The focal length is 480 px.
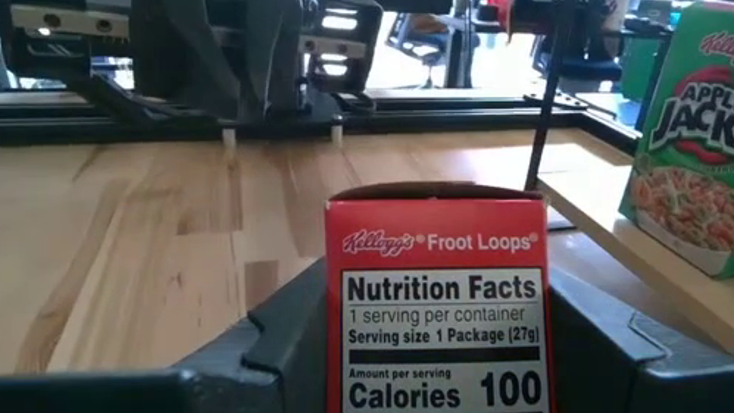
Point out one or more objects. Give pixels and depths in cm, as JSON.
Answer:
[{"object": "narrow nutrition panel", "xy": [440, 315], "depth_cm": 8.5}]

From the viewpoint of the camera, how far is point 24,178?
15.34 inches

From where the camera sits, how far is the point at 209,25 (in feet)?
0.69

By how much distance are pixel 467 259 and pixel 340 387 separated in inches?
1.25

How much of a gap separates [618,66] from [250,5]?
372.4cm

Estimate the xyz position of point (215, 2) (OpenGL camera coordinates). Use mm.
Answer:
(-73, 99, -231)

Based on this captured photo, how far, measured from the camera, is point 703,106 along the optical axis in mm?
221

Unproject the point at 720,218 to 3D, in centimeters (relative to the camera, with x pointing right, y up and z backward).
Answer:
(16.9, -0.6, -22.0)

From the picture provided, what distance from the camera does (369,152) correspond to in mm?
475

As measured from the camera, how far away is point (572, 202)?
297mm

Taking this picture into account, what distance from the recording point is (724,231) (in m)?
0.22

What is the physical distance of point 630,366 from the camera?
0.06 m

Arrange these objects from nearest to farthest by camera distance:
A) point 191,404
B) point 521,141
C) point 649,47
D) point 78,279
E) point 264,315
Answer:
point 191,404 → point 264,315 → point 78,279 → point 521,141 → point 649,47

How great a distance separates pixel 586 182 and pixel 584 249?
1.92 inches

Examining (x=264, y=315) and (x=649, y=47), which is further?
(x=649, y=47)

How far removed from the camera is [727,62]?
0.678 feet

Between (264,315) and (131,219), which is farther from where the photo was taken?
(131,219)

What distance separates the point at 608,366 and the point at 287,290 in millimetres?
53
